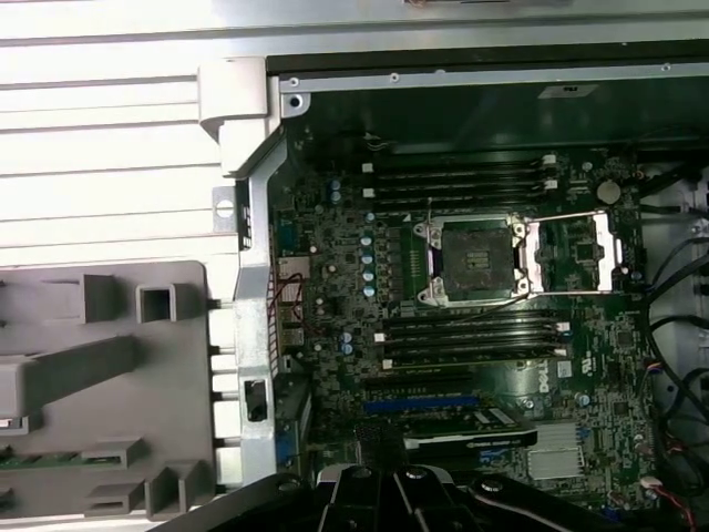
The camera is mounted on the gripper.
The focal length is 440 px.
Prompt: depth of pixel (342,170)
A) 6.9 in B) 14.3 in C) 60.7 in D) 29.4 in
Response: B) 14.3 in

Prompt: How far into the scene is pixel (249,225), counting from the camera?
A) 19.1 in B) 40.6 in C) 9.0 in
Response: C) 9.0 in

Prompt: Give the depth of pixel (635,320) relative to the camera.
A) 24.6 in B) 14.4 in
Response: B) 14.4 in

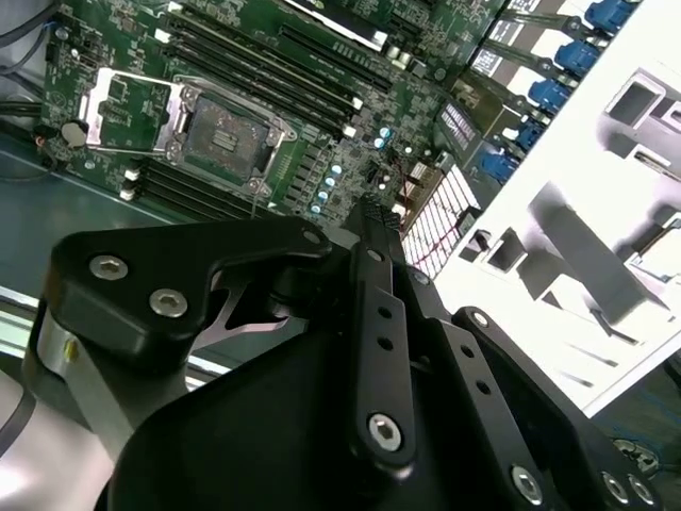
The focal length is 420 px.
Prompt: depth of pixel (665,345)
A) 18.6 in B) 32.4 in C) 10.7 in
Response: A) 18.6 in

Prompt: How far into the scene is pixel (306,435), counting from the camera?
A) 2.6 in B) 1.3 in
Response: A) 2.6 in

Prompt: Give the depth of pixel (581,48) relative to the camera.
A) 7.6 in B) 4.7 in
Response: A) 7.6 in

